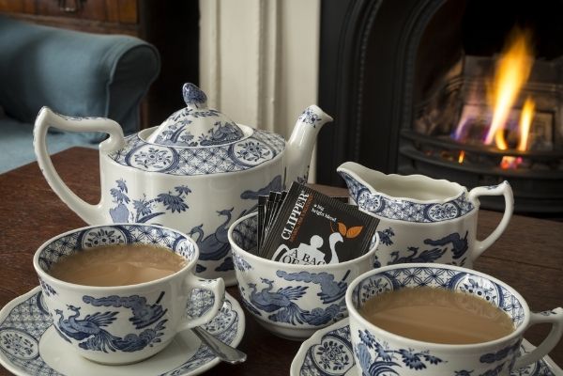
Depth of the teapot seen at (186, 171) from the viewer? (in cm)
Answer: 88.2 cm
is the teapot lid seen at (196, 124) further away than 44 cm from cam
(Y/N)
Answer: Y
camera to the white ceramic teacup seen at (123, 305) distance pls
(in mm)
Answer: 753 mm
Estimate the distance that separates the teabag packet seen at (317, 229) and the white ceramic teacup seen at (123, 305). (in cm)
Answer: 15.8 cm
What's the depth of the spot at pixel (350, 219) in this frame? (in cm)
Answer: 83.8 cm
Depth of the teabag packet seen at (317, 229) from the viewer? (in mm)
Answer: 835 mm
